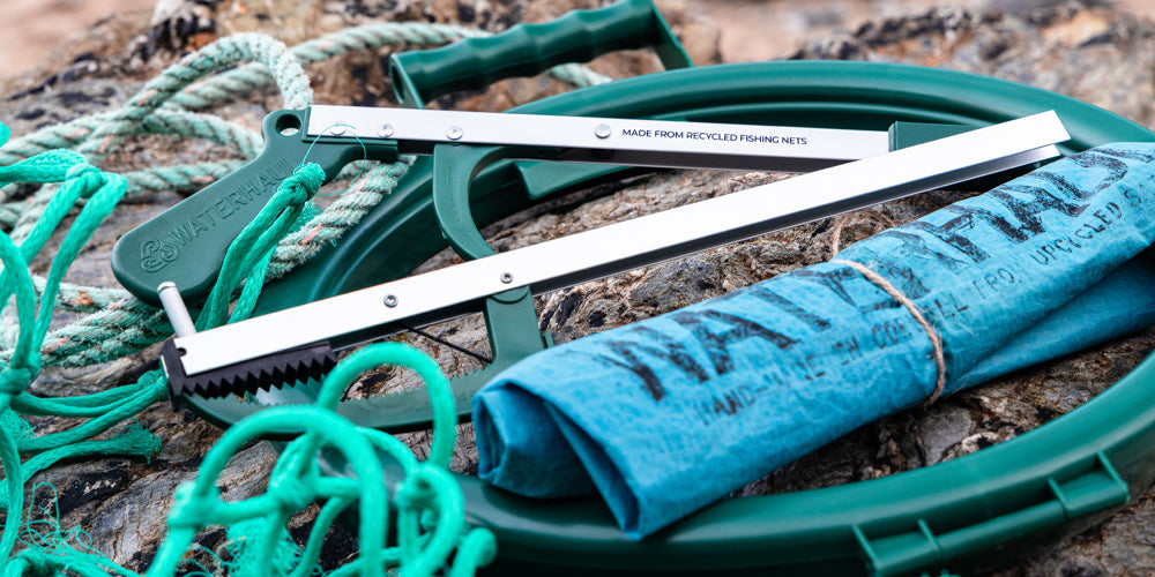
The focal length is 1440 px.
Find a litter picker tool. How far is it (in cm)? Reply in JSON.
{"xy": [587, 254], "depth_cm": 63.3}
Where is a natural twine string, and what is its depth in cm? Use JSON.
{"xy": [914, 314], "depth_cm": 57.0}
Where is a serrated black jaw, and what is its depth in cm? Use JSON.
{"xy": [248, 371], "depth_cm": 58.8}
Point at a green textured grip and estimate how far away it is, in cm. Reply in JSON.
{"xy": [228, 210], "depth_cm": 69.1}
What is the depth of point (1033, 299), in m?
0.586
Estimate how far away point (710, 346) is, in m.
0.547
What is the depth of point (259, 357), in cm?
59.5
